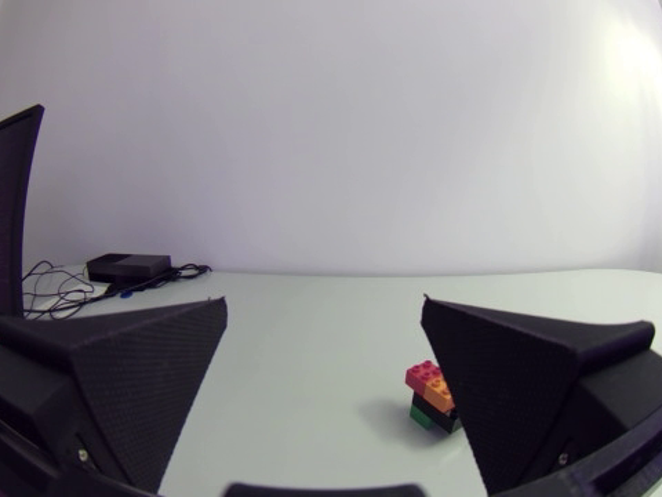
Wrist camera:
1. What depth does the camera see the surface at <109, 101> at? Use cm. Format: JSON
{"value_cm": 74.1}
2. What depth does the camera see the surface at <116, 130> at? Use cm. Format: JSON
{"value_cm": 76.2}
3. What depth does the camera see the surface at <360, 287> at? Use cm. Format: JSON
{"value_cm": 72.7}
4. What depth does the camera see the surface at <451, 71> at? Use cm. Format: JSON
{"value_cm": 65.8}
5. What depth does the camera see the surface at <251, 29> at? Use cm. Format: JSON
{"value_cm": 66.6}
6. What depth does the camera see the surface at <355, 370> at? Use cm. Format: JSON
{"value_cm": 40.4}
